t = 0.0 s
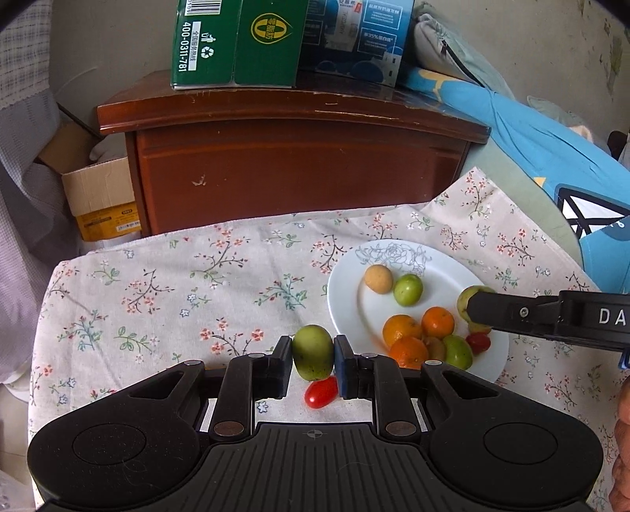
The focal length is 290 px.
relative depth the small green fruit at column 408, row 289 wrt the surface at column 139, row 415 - 21.5 centimetres
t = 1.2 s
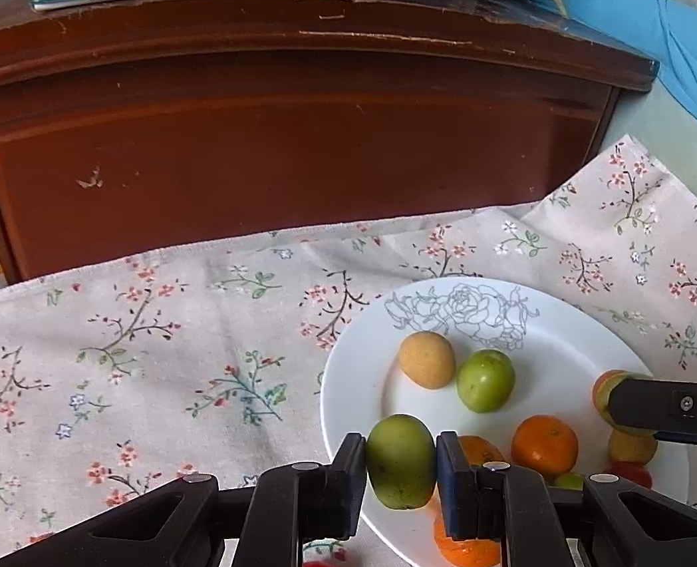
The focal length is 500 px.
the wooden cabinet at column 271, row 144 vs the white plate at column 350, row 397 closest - the white plate
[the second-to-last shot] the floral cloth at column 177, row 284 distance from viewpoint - 27.0 centimetres
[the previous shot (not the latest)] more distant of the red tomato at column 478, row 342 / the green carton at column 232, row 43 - the red tomato
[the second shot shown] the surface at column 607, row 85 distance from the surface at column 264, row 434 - 35.1 centimetres
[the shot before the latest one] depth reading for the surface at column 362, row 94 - 27.4 centimetres
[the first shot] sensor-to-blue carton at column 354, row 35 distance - 39.3 centimetres
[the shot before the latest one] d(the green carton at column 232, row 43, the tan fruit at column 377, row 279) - 26.0 centimetres
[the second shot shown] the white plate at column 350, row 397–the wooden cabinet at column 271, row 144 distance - 15.2 centimetres
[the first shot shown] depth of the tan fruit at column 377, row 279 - 28.4 centimetres
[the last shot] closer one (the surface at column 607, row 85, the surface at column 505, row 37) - the surface at column 505, row 37
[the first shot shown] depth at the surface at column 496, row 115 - 33.2 centimetres
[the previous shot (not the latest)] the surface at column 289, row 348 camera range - 13.7 centimetres
